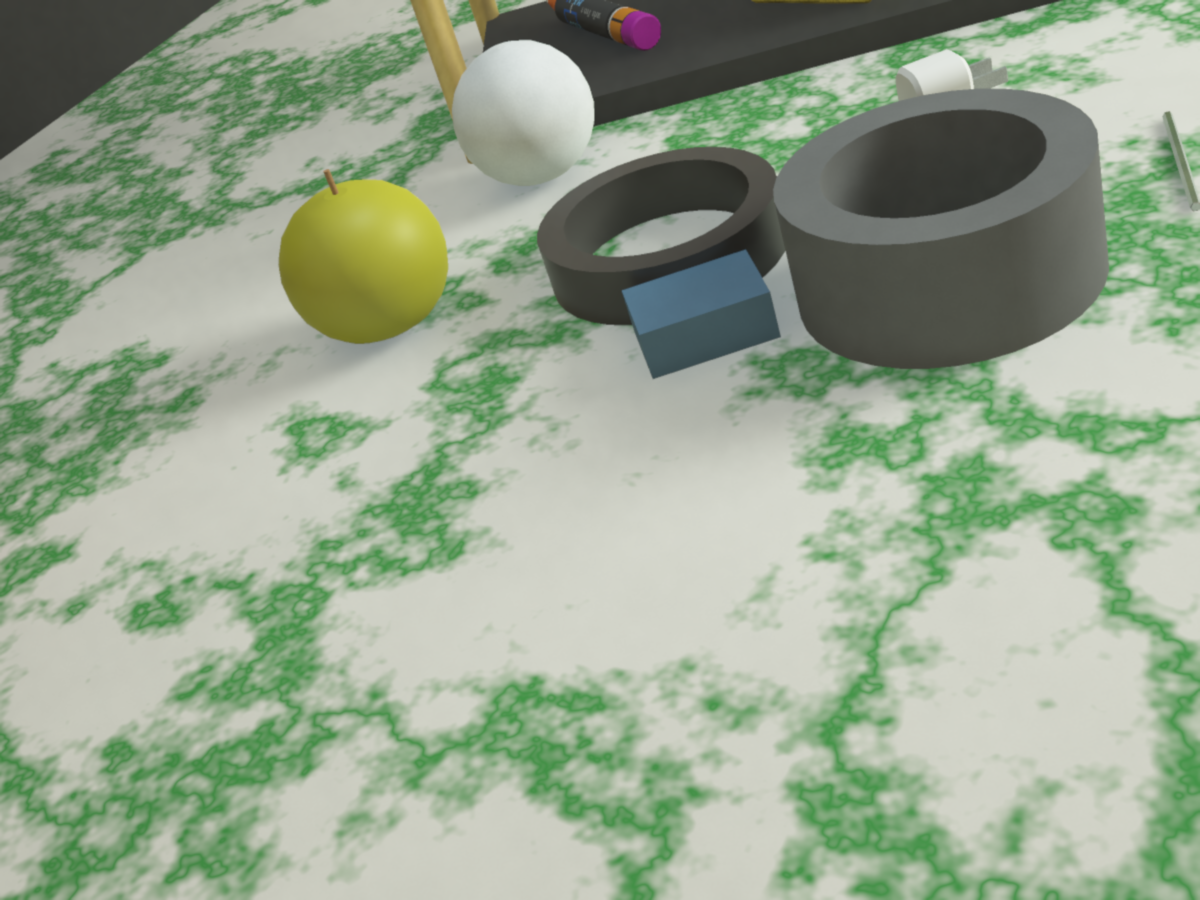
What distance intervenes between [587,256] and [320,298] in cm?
10.5

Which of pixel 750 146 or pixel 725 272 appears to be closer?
pixel 725 272

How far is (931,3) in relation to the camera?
2.285 feet

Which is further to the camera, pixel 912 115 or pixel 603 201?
pixel 603 201

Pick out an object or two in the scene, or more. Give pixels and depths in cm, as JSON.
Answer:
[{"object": "block", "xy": [701, 314], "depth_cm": 51.5}]

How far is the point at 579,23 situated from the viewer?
786 millimetres

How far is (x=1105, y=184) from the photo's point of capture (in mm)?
549

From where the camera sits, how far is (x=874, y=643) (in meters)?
0.39

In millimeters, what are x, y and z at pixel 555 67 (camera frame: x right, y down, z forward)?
(-20, -170, 651)

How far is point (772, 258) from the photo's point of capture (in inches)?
22.24

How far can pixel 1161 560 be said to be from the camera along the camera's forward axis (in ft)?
1.27

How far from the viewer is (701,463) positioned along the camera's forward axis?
478 millimetres

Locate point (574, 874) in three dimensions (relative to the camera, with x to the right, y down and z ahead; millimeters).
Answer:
(-6, 103, 357)

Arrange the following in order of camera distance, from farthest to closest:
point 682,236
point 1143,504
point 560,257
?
point 682,236, point 560,257, point 1143,504

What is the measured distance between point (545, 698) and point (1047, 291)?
8.24 inches

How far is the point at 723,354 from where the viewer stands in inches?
20.68

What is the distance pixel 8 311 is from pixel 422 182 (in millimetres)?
220

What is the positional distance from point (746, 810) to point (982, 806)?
0.06 m
